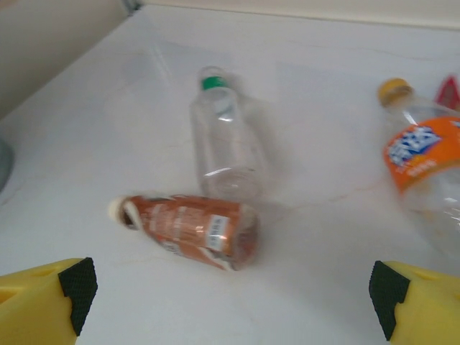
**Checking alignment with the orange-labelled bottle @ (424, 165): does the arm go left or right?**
Should be right.

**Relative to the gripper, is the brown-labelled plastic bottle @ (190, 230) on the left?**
Yes.

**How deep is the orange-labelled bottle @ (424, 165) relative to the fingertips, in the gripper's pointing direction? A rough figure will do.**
Close to 13 cm.

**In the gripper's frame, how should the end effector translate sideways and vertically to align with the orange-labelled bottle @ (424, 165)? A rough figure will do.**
You'd move 15 cm right and 2 cm down.

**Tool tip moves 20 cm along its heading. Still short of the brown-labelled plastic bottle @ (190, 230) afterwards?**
No.

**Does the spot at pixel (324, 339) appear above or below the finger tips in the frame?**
The spot at pixel (324, 339) appears below the finger tips in the frame.

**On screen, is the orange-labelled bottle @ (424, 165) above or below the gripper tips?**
In the photo, the orange-labelled bottle @ (424, 165) is above the gripper tips.

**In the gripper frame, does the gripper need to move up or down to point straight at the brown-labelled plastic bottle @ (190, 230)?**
Move the gripper down.

